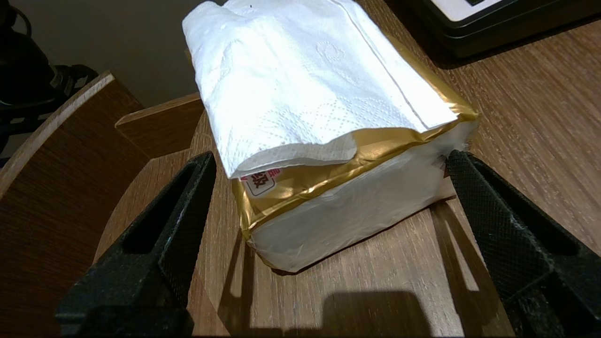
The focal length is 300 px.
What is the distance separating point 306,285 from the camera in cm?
14.9

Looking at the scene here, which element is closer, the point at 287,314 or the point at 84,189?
the point at 287,314

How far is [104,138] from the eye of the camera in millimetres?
332

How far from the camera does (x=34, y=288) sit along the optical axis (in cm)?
26.3

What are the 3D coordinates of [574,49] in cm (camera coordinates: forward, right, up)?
(19.1, 17.4, 7.9)

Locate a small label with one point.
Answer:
(259, 180)

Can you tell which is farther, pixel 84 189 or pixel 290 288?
pixel 84 189

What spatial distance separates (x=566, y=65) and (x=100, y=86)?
39.5 centimetres

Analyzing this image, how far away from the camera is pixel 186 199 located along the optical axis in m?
0.09

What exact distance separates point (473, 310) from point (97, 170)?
366mm

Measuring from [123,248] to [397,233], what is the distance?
0.402 ft

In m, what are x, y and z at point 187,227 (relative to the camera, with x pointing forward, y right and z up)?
(0.084, -0.032, -0.015)

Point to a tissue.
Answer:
(305, 84)

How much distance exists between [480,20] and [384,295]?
17.4 cm

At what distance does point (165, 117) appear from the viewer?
334 mm

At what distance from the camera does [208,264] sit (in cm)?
16.7

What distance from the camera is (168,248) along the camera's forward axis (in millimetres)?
73

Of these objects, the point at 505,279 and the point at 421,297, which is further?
the point at 421,297

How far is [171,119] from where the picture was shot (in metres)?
0.34
